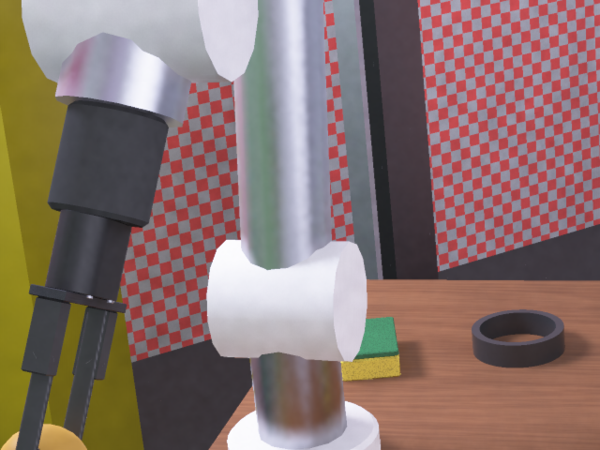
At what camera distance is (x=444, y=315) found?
1.698 metres

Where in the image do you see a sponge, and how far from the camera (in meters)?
[375, 352], 1.551 meters

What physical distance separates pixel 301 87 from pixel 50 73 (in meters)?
0.377

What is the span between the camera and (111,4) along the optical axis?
2.969 feet

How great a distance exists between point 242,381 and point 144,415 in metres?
0.266

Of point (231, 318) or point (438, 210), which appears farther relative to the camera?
point (438, 210)

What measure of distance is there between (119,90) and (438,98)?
3.381 meters

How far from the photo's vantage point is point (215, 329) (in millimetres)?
1328

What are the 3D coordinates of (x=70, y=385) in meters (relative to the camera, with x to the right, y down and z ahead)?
(-0.421, 0.296, 2.920)

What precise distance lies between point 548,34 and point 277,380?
10.437ft

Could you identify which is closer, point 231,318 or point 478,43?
point 231,318

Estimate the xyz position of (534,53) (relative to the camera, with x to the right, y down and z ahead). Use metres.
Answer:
(0.645, -0.470, 4.364)

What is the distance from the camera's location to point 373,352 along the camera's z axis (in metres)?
1.551

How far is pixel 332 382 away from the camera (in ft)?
4.438

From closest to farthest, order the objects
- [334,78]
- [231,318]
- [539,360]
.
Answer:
[231,318]
[539,360]
[334,78]

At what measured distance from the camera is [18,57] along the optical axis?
2.720m

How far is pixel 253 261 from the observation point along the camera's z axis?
1.321 metres

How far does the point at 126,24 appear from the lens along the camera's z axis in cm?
90.6
